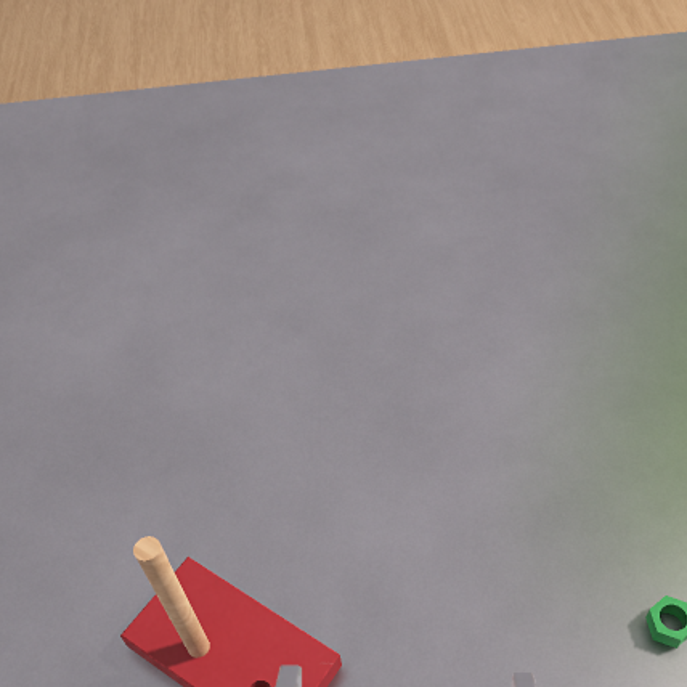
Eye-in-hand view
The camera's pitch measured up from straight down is 40 degrees.
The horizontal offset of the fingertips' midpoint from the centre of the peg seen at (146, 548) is 3 inches.
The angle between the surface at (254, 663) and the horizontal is 0 degrees.
